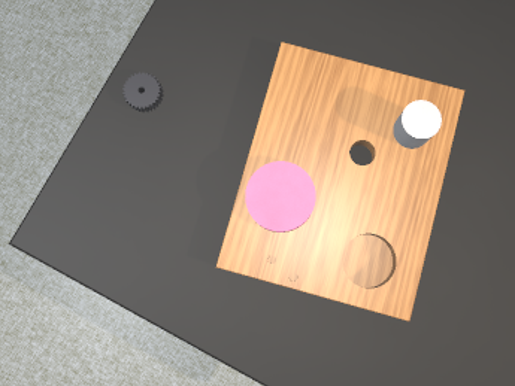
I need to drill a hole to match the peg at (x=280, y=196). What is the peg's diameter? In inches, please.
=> 2.1 inches
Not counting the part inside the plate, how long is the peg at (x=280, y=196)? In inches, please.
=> 0.5 inches
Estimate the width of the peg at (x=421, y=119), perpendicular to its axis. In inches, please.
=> 1.1 inches
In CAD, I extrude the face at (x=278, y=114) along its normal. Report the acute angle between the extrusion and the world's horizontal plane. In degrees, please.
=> 90 degrees
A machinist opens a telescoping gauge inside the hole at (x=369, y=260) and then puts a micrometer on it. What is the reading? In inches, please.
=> 1.6 inches
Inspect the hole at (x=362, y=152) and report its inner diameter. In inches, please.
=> 0.8 inches
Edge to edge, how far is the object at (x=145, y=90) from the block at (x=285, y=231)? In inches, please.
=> 3.2 inches
